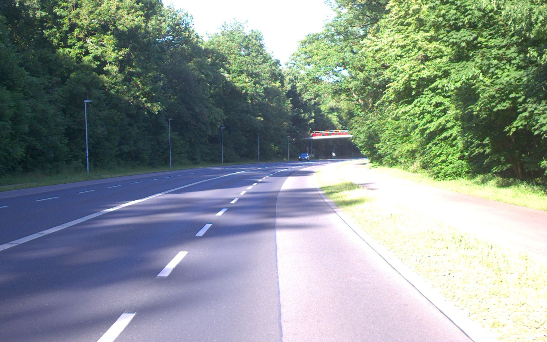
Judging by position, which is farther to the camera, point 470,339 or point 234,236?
point 234,236

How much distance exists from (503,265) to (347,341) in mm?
5639

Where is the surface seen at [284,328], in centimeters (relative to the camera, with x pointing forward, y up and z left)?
(874, -143, -12)

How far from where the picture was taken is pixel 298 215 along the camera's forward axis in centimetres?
2575

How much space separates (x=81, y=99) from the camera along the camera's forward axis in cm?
7742

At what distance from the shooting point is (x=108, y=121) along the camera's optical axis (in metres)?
73.9

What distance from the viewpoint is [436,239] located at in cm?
1720

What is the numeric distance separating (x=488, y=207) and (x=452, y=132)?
20.6 metres

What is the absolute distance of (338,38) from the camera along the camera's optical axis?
251 ft

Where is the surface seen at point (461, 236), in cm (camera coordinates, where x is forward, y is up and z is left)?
(1776, -125, -345)

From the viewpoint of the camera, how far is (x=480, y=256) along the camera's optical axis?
14555 mm

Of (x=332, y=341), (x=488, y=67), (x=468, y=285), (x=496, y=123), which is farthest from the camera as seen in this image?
(x=496, y=123)

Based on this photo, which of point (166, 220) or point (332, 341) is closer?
point (332, 341)

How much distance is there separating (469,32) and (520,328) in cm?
2246

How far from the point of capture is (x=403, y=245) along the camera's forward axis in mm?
16863

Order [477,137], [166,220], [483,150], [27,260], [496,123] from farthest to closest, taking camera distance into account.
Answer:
[483,150] → [477,137] → [496,123] → [166,220] → [27,260]

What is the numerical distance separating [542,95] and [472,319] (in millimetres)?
18051

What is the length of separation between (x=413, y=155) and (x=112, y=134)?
24.2 metres

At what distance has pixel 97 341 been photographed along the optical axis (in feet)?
27.2

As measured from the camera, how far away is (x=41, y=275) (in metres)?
12.6

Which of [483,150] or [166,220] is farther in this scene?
[483,150]

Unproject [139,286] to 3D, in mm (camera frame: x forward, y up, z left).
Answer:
(11677, -1412, 1580)

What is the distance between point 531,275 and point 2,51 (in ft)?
112
